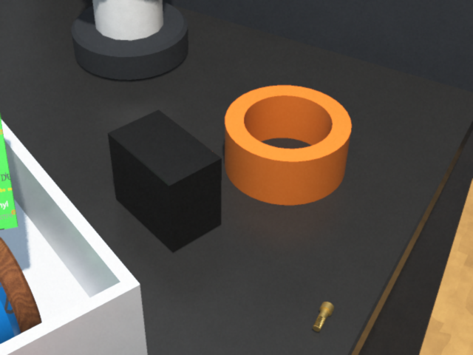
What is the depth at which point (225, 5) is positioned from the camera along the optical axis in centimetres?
84.0

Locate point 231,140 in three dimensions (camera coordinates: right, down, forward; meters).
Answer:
(-0.004, -0.031, 0.611)

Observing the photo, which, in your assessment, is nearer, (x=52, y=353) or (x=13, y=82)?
(x=52, y=353)

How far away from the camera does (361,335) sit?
522mm

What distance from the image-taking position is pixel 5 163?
491 mm

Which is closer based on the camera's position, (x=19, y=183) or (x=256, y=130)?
(x=19, y=183)

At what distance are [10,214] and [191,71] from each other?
0.329 m

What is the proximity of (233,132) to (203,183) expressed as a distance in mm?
76

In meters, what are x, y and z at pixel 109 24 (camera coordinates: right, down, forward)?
(-0.129, -0.154, 0.742)

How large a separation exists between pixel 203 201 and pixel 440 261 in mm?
446

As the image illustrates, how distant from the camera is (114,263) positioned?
0.467m

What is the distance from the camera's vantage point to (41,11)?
862 millimetres

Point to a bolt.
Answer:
(323,315)

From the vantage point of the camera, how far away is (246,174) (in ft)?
2.015

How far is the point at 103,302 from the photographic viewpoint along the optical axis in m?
0.443

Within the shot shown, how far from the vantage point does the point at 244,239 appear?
58.8cm

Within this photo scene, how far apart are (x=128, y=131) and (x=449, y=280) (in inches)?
40.95
